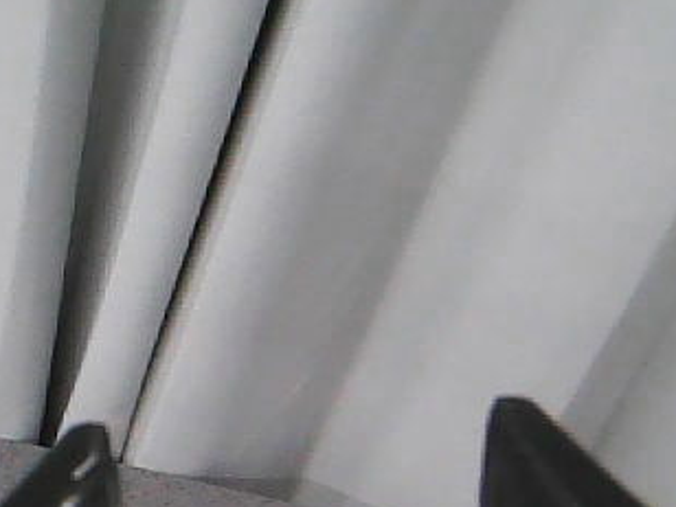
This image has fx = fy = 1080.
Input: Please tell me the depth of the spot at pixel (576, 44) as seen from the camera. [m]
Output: 0.535 meters
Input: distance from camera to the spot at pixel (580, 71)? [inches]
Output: 21.3 inches
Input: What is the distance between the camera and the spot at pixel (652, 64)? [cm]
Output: 52.1 centimeters
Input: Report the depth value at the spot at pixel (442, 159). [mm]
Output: 590 millimeters
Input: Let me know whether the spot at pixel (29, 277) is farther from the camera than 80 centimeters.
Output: No
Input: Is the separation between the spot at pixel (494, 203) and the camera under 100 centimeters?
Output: Yes
